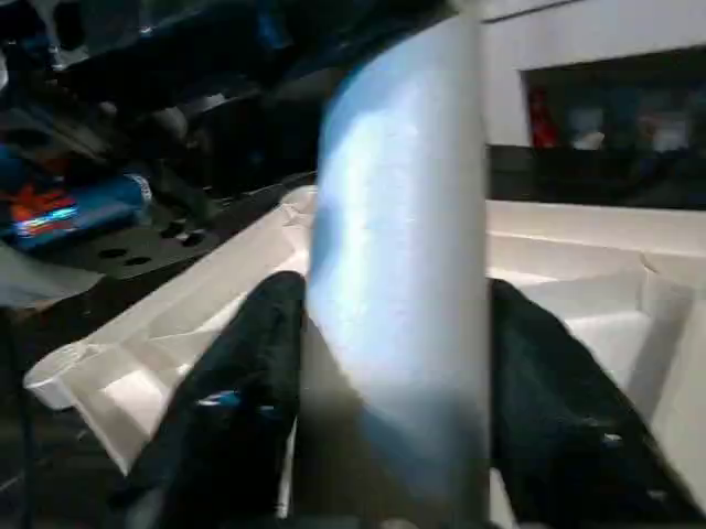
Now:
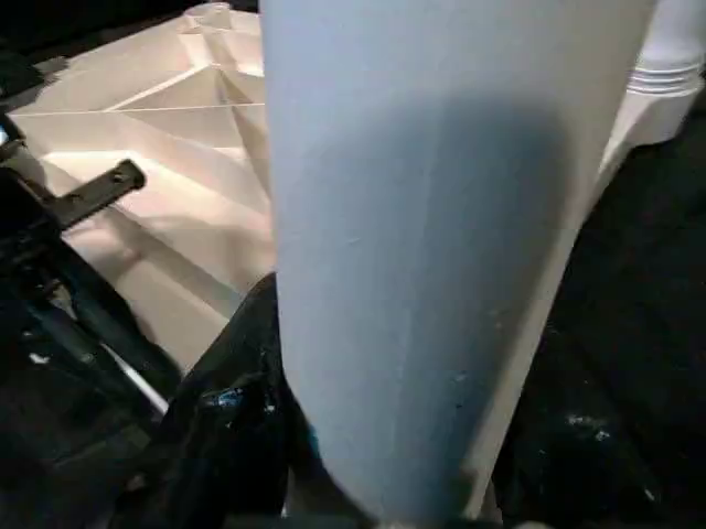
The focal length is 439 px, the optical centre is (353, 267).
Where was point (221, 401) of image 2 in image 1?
on the gripper
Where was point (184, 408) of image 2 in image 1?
on the gripper
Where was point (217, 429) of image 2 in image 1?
on the gripper
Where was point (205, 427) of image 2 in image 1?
on the gripper
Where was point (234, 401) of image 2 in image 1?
on the gripper
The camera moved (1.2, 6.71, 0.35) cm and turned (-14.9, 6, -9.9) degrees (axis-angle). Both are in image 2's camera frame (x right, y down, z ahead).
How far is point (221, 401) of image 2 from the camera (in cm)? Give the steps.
In image 1: it moves with the camera, so can't triangulate
Estimated depth ≈ 6.4 cm
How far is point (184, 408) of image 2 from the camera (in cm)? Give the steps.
In image 1: it moves with the camera, so can't triangulate
Estimated depth ≈ 6.4 cm
